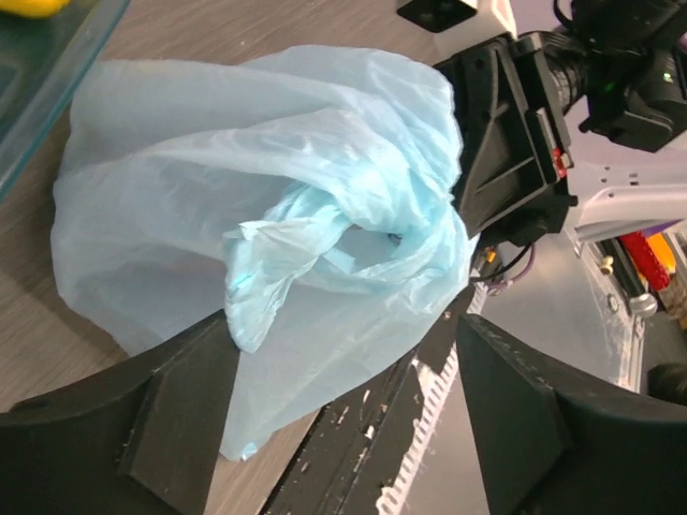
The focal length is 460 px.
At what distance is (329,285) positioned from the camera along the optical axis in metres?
0.209

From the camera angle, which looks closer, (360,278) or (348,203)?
(348,203)

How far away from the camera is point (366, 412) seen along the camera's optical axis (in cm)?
44.3

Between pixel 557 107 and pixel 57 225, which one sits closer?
pixel 57 225

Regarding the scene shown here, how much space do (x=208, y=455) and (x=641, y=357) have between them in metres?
1.060

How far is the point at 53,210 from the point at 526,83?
0.325 metres

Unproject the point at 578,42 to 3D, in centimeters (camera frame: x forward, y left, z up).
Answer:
(31.4, -16.2, 14.8)

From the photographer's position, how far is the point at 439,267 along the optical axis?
20.8 centimetres

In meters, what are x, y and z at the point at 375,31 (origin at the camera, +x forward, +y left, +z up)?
(0.614, -0.042, 0.300)

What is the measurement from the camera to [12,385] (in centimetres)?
27.9

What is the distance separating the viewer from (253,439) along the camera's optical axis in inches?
10.87

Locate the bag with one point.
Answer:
(253,193)

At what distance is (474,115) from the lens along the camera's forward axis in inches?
11.38

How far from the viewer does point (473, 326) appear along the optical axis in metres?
0.126

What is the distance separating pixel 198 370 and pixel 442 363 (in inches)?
17.97

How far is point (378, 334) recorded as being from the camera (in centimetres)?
22.1

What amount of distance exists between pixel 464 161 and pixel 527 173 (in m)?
0.050

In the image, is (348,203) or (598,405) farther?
(348,203)
